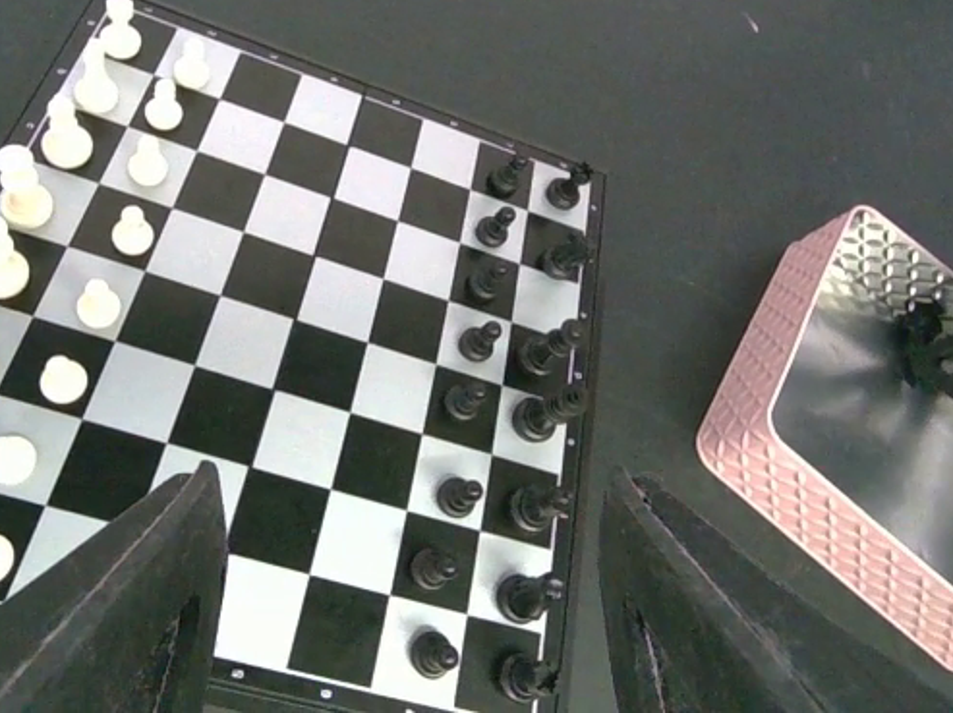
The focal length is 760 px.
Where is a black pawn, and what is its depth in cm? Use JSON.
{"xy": [432, 654], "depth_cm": 27.2}
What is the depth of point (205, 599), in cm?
8.7
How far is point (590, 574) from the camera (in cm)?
32.7
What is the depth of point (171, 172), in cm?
32.9
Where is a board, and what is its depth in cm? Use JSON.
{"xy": [281, 346], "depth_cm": 31.1}
